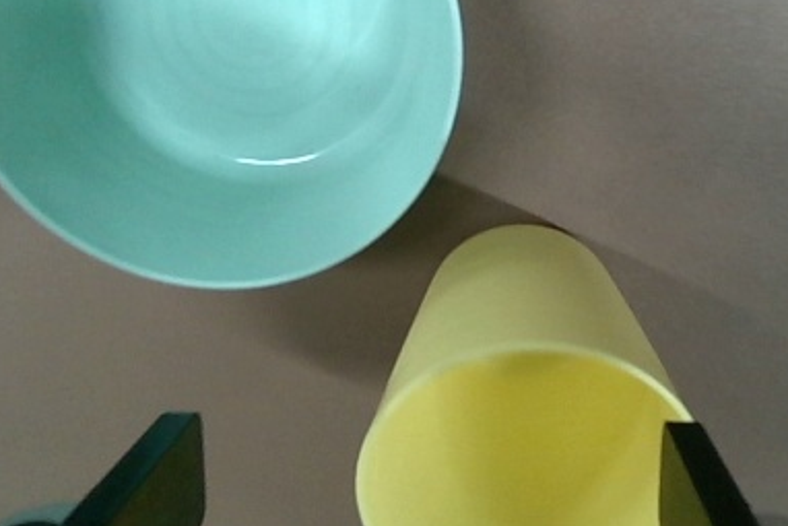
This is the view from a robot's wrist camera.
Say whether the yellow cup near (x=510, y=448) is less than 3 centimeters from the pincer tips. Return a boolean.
False
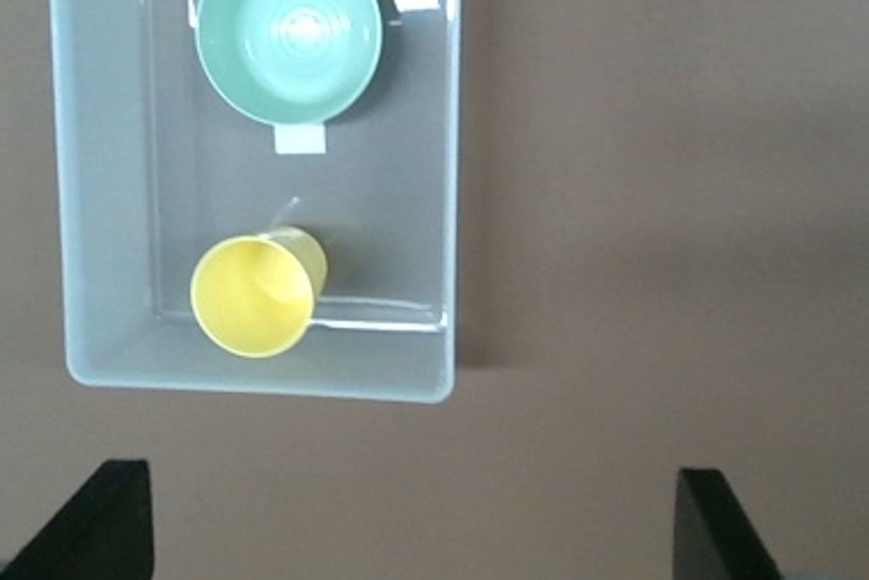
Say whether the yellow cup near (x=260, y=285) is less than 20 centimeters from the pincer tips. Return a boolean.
False
